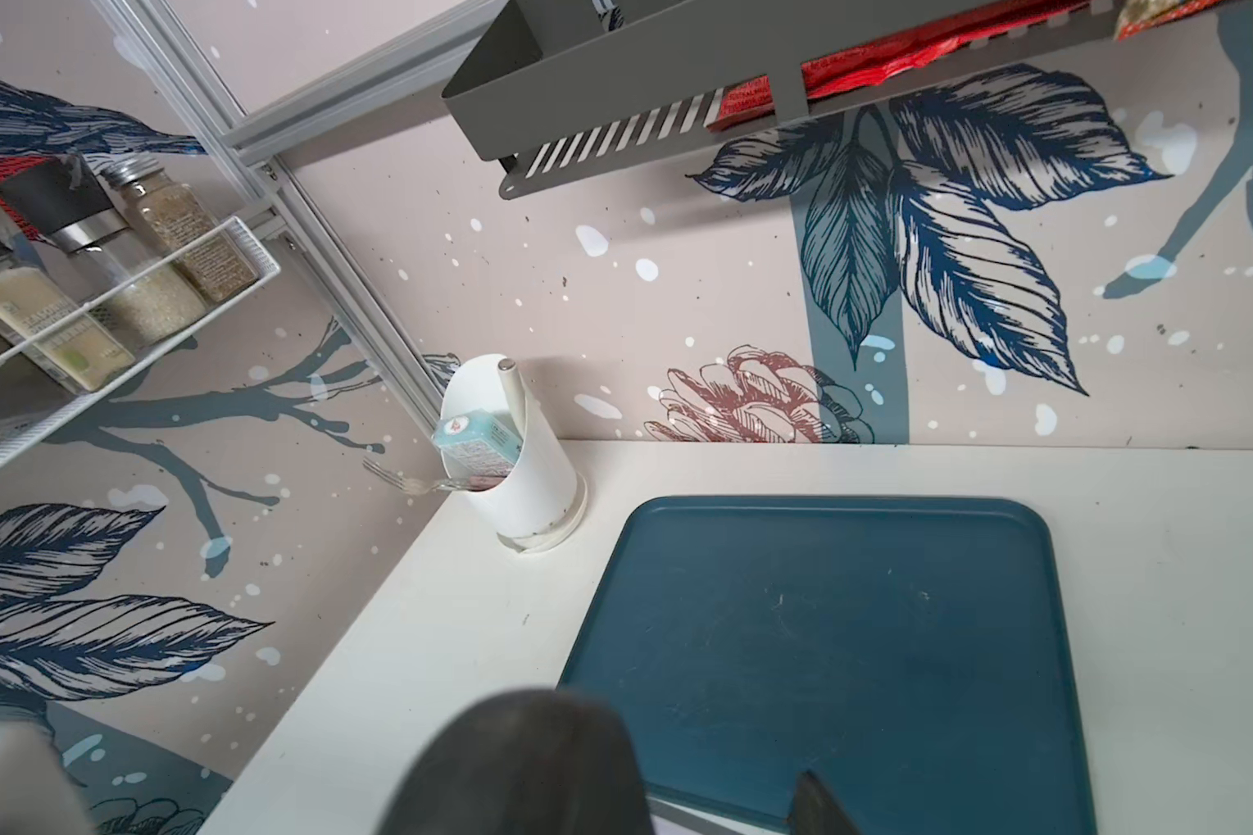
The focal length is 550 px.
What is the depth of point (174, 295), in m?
0.475
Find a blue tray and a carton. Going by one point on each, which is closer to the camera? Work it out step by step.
Blue tray: pixel (855, 662), depth ≈ 42.0 cm
Carton: pixel (472, 441), depth ≈ 55.9 cm
Compare the depths: 42.0 < 55.9
Answer: blue tray
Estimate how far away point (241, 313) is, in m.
0.606
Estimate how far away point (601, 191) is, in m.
0.514
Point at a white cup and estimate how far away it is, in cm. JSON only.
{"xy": [524, 500], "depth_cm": 57.3}
